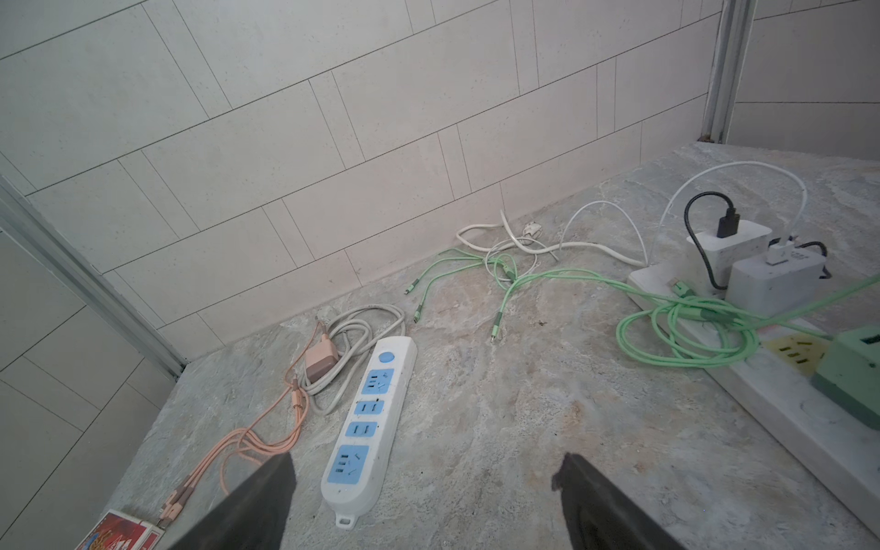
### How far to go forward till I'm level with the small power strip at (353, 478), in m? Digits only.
0.111

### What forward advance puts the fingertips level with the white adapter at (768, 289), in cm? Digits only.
16.2

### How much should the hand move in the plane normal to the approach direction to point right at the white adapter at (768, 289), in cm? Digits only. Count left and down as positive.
-28.0, 2.7

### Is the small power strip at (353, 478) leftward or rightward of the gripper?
left

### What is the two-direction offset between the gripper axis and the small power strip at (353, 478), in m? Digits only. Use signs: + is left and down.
0.066, 0.177

